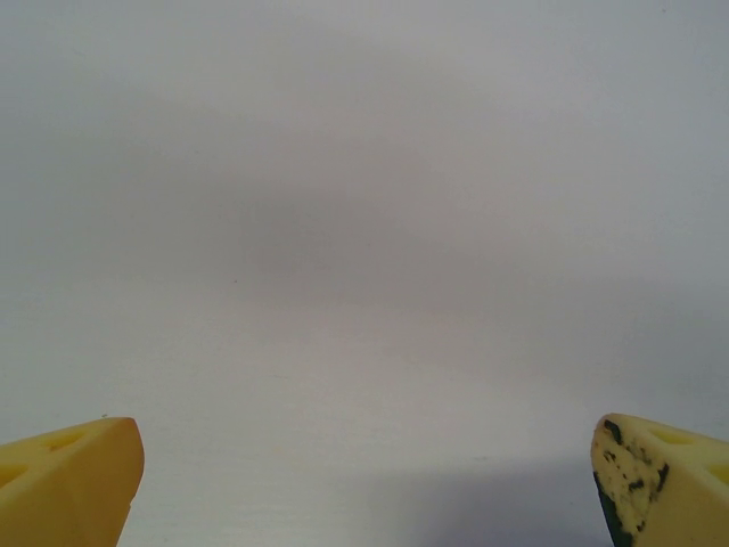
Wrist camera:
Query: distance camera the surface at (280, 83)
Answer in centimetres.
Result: 29.1
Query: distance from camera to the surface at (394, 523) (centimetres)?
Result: 24.4
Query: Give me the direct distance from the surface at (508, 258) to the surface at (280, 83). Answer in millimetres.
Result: 192
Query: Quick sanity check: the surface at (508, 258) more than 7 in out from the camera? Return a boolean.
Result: true
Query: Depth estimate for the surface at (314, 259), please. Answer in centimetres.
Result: 26.8
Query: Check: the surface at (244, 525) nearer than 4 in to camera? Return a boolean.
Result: false
